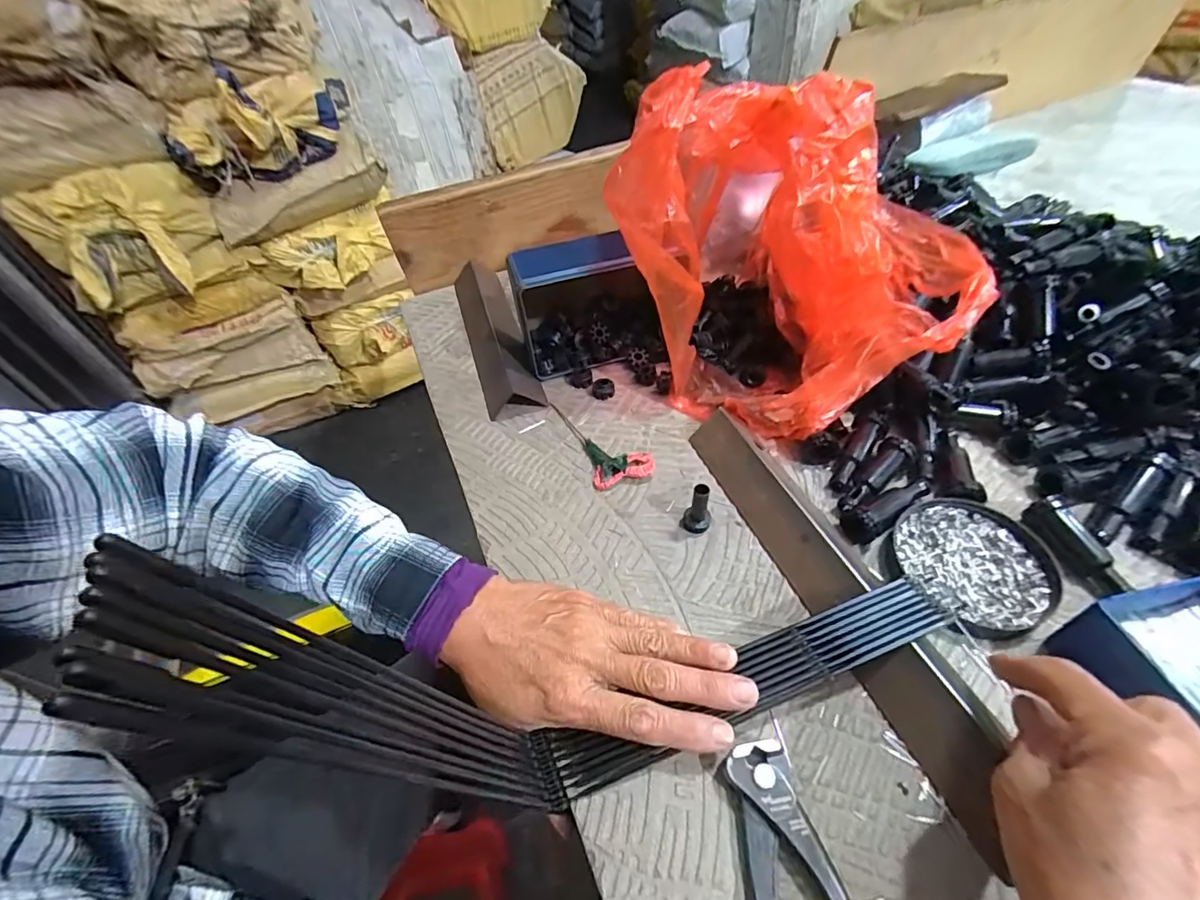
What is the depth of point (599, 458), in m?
0.392
